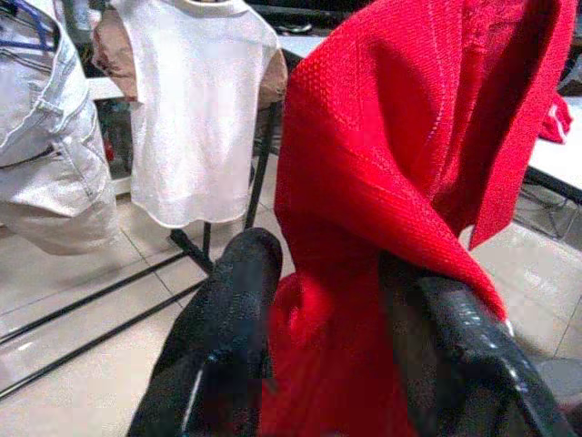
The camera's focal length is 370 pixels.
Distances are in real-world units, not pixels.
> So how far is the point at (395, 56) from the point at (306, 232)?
4.4 cm.
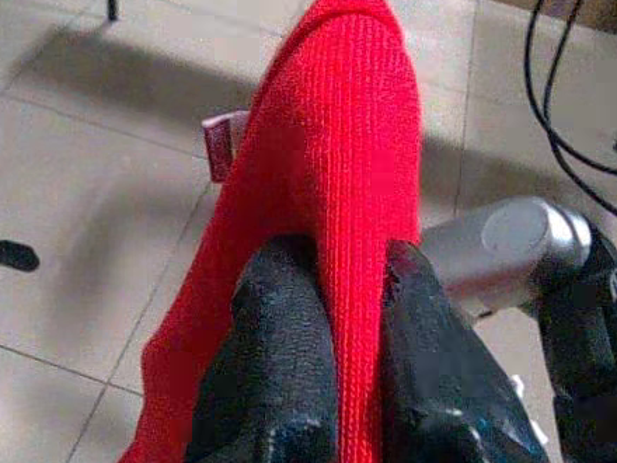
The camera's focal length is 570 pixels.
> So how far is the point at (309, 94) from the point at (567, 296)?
35.8 cm.
